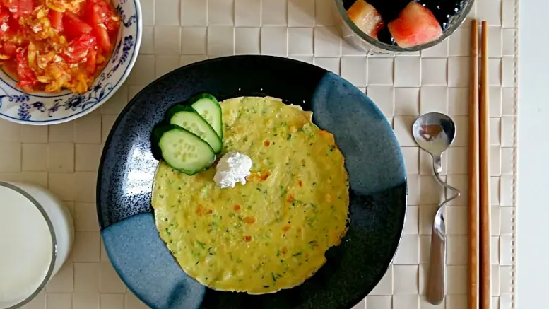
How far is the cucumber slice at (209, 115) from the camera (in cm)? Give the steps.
Edge pixels: (190, 100), (222, 136)
Actual size across the line of sight ≈ 3.4 cm
Size in pixels = √((222 − 190)² + (136 − 100)²) = 48 px
Focal length ≈ 530 px
Depth = focal length × actual size / size in pixels = 530 × 3.4 / 48 = 37.5 cm
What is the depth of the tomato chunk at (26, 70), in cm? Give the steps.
Edge pixels: (17, 50), (30, 90)
Actual size across the line of sight ≈ 3.0 cm
Size in pixels = √((30 − 17)² + (90 − 50)²) = 42 px
Depth = focal length × actual size / size in pixels = 530 × 3.0 / 42 = 37.9 cm
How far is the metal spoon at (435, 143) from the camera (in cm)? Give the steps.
Edge pixels: (432, 112), (441, 302)
Actual size across the line of sight ≈ 14.5 cm
Size in pixels = √((441 − 432)² + (302 − 112)²) = 190 px
Depth = focal length × actual size / size in pixels = 530 × 14.5 / 190 = 40.4 cm
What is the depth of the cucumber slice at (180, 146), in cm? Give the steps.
Edge pixels: (154, 129), (210, 166)
Actual size across the line of sight ≈ 4.7 cm
Size in pixels = √((210 − 154)² + (166 − 129)²) = 67 px
Depth = focal length × actual size / size in pixels = 530 × 4.7 / 67 = 37.2 cm
